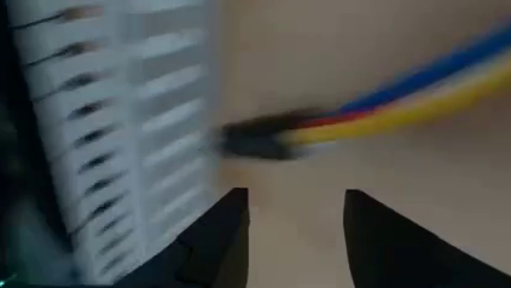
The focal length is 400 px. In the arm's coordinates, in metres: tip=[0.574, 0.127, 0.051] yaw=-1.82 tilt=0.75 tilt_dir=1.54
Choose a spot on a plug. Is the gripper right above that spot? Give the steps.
Plug: pixel (261, 140)
Going straight down, the gripper lands at: (352, 161)
Gap right in the picture ≈ -0.027 m
Gap up in the picture ≈ 0.002 m
Picture right, in the arm's axes = (cos(yaw), sin(yaw)) = (cos(-1.82), sin(-1.82)) = (-0.247, -0.969)
Picture up, in the arm's axes = (-sin(yaw), cos(yaw)) = (0.969, -0.247)
Move = gap right × picture right + gap up × picture up = -0.027 × (-0.247, -0.969) + 0.002 × (0.969, -0.247) = (0.009, 0.026) m
New position = tip + move = (0.574, 0.127) + (0.009, 0.026) = (0.583, 0.153) m
Distance to move = √(0.009² + 0.026²) = 0.028 m
Lined up (within 0.02 m)? 0.028 ≥ 0.02, so no
